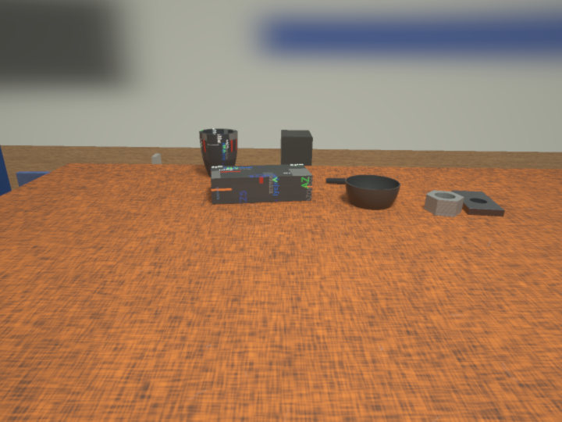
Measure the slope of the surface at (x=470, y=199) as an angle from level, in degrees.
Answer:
9 degrees
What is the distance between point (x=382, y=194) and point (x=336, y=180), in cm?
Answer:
12.5 cm
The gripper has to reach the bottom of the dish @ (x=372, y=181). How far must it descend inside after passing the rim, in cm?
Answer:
2.2 cm
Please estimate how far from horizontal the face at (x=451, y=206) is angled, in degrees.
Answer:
90 degrees
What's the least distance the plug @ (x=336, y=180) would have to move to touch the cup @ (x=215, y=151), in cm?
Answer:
14.5 cm
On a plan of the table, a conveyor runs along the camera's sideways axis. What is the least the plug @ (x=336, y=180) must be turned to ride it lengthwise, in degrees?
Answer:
6 degrees
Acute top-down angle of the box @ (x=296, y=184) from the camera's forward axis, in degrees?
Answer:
80 degrees
